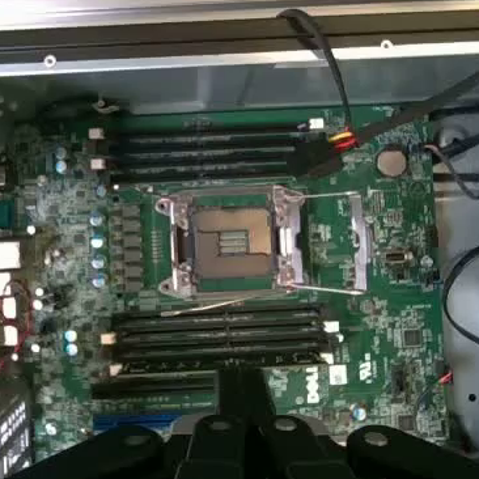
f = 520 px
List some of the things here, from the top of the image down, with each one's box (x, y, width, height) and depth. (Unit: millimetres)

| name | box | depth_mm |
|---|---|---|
| black power cable | [277, 9, 78, 123] | 207 |
| black RAM slot | [119, 123, 189, 21] | 355 |
| black RAM slot | [110, 137, 186, 19] | 353 |
| black RAM slot | [113, 148, 180, 22] | 356 |
| black RAM slot | [116, 154, 171, 21] | 357 |
| black RAM slot | [110, 164, 179, 21] | 356 |
| metal CPU socket | [156, 187, 146, 114] | 354 |
| black RAM slot | [111, 304, 211, 28] | 351 |
| black RAM slot | [115, 326, 210, 25] | 350 |
| black RAM slot | [113, 335, 209, 28] | 349 |
| black RAM slot | [123, 351, 199, 25] | 336 |
| black RAM slot | [90, 373, 125, 26] | 347 |

